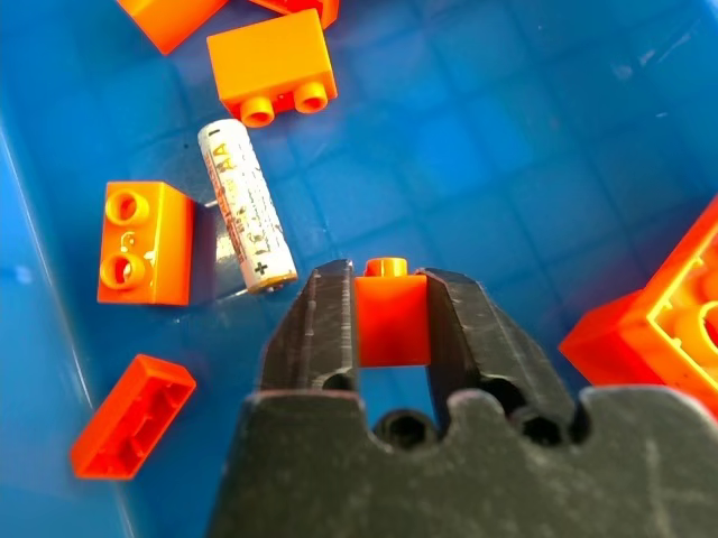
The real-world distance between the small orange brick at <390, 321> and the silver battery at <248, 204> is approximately 4.9 centimetres.
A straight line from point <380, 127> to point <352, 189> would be 2.0 centimetres long.
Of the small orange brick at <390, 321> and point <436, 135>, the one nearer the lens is the small orange brick at <390, 321>.
